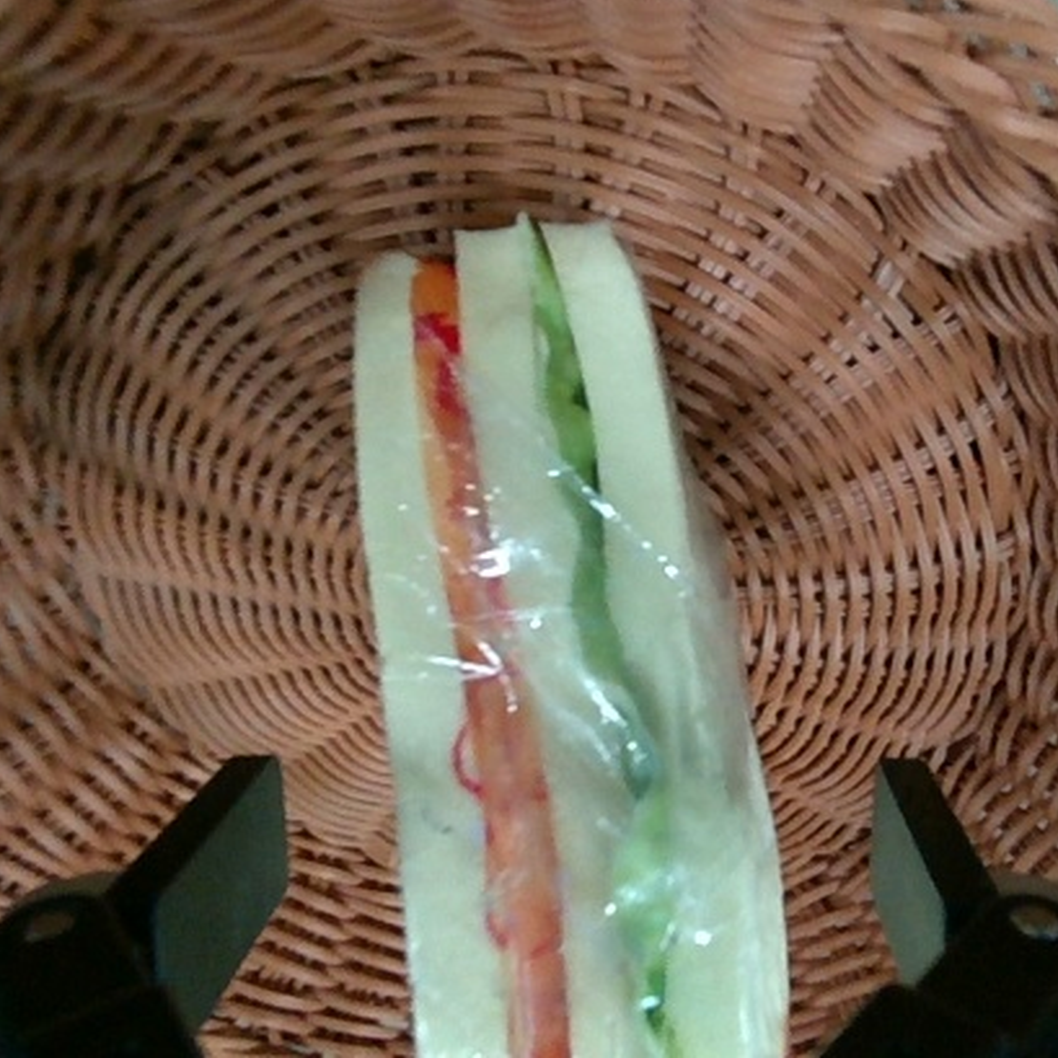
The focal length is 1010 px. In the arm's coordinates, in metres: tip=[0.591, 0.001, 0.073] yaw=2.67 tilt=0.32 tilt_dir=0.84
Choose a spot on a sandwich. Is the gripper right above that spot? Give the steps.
Sandwich: pixel (552, 671)
Where the gripper would land: (587, 771)
Offset right in the picture: about -0.002 m
Offset up in the picture: about 0.028 m
Picture right, in the arm's axes = (cos(yaw), sin(yaw)) = (cos(2.67), sin(2.67)) = (-0.891, 0.454)
Picture up, in the arm's axes = (-sin(yaw), cos(yaw)) = (-0.454, -0.891)
Move = offset right * picture right + offset up * picture up = -0.002 * (-0.891, 0.454) + 0.028 * (-0.454, -0.891) = (-0.011, -0.026) m
Goal = tip + move = (0.591, 0.001) + (-0.011, -0.026) = (0.580, -0.025) m
Length of the move = sqrt((-0.011)^2 + (-0.026)^2) = 0.028 m
Lined up (within 0.02 m)? 0.028 >= 0.02, so no
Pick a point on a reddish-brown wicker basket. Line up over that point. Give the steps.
Reddish-brown wicker basket: pixel (992, 334)
Where the gripper would land: (587, 771)
Offset right in the picture: about 0.070 m
Offset up in the picture: about 0.054 m
Picture right, in the arm's axes = (cos(yaw), sin(yaw)) = (cos(2.67), sin(2.67)) = (-0.891, 0.454)
Picture up, in the arm's axes = (-sin(yaw), cos(yaw)) = (-0.454, -0.891)
Move = offset right * picture right + offset up * picture up = 0.070 * (-0.891, 0.454) + 0.054 * (-0.454, -0.891) = (-0.087, -0.016) m
Goal = tip + move = (0.591, 0.001) + (-0.087, -0.016) = (0.504, -0.015) m
Length of the move = sqrt((-0.087)^2 + (-0.016)^2) = 0.088 m
Lined up before the move (within 0.02 m)? 0.088 >= 0.02, so no
